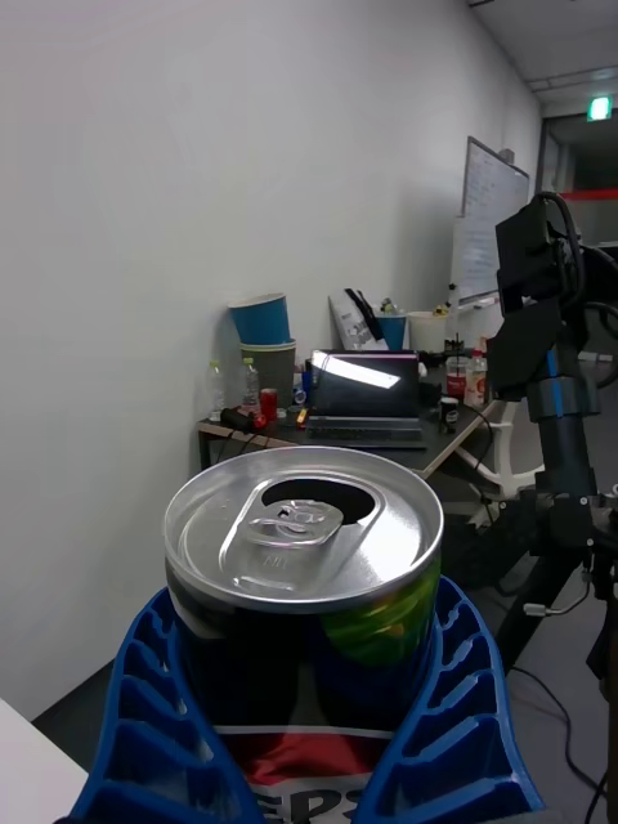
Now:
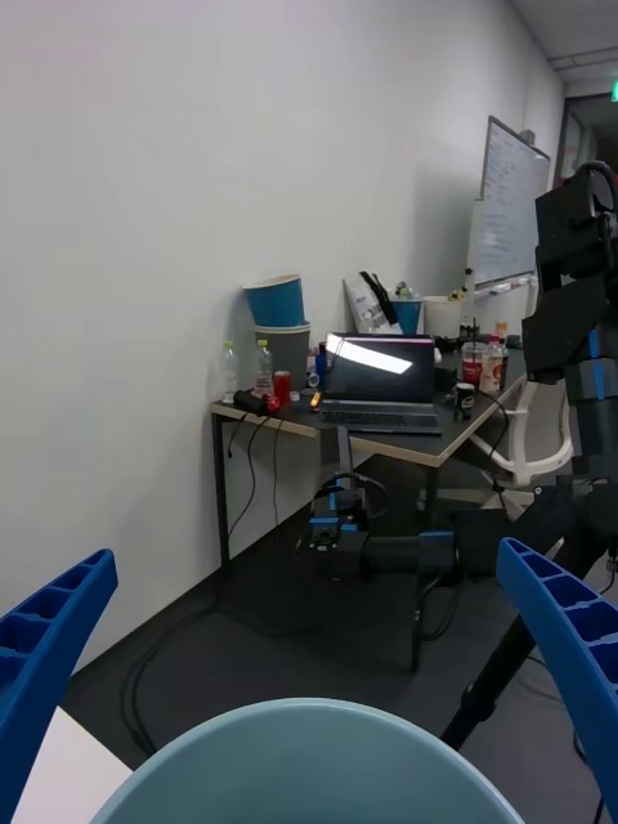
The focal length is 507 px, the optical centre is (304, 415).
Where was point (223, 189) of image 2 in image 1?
[207, 211]
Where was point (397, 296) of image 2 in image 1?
[382, 312]
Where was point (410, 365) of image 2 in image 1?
[395, 380]
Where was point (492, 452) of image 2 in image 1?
[478, 465]
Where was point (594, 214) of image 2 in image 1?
[548, 240]
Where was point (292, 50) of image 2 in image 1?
[274, 76]
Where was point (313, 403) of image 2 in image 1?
[299, 420]
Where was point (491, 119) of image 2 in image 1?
[470, 139]
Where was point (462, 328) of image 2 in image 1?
[447, 343]
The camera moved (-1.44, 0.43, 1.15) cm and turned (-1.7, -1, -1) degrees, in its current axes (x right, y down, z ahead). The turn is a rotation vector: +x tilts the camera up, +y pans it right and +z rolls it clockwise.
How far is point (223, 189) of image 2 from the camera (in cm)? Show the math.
Match in image 1: (207, 211)
Lens distortion: small
Corrected for the turn = (207, 211) rotated by (1.7, 1, 1) degrees = (219, 192)
Disparity in x = 219 - 223 = -4 px, too small to triangulate
Depth ~ 156.3 cm
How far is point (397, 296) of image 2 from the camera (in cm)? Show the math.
Match in image 1: (382, 312)
Lens distortion: small
Corrected for the turn = (382, 312) rotated by (1.7, 1, 1) degrees = (394, 297)
Disparity in x = 394 - 397 = -3 px, too small to triangulate
Depth ~ 250.4 cm
